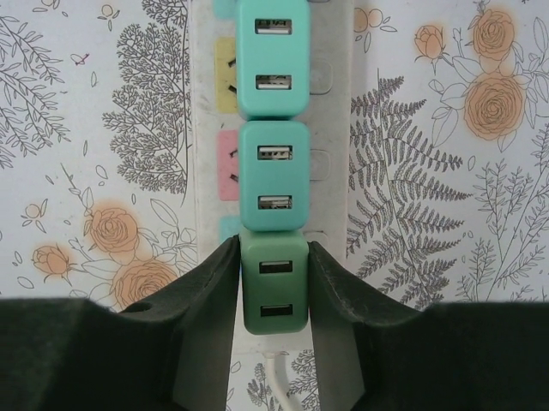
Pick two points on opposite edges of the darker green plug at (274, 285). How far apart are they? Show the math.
Actual size ≈ 3.9 cm
Endpoints: (274, 232), (274, 333)
Apparent size = 333 - 232 = 101 px
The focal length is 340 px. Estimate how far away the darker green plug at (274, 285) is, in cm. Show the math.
Depth = focal length × actual size / apparent size = 340 × 3.9 / 101 = 13.1 cm
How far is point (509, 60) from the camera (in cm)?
20.2
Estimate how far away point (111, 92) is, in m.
0.180
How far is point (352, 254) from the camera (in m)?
0.212
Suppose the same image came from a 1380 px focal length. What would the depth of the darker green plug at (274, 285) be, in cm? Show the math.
Depth = focal length × actual size / apparent size = 1380 × 3.9 / 101 = 53.3 cm
